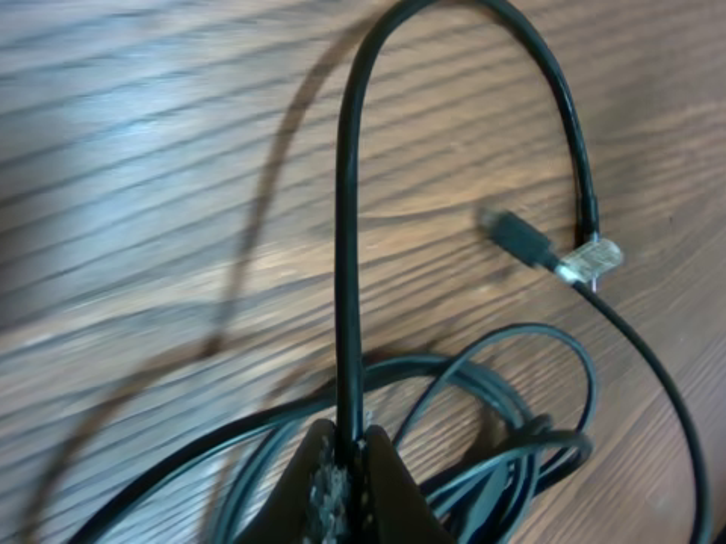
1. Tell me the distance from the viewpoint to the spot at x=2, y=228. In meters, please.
0.099 m
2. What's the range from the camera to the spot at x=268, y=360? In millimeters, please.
140 mm
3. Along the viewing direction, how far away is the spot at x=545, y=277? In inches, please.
8.4 in
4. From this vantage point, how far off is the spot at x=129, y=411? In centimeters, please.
11.9 cm
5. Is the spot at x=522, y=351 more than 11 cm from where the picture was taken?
yes
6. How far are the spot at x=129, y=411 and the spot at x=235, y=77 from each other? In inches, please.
3.4 in
